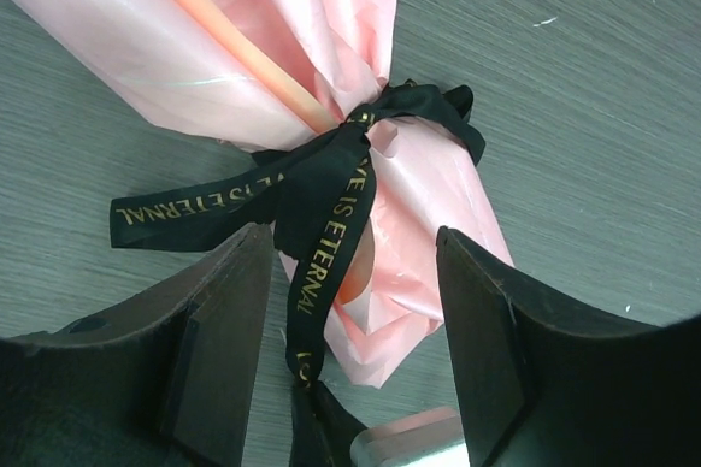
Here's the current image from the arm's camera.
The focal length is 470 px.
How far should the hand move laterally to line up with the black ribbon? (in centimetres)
left: 1.8 centimeters
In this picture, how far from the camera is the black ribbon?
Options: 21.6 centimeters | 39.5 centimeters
21.6 centimeters
